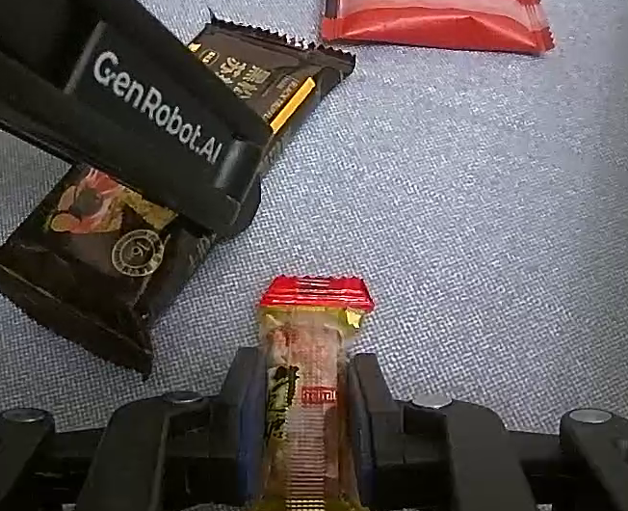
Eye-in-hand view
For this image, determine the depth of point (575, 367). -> approx. 0.178 m
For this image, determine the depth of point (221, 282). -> approx. 0.193 m
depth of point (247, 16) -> approx. 0.254 m
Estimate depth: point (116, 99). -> approx. 0.081 m
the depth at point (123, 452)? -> approx. 0.085 m
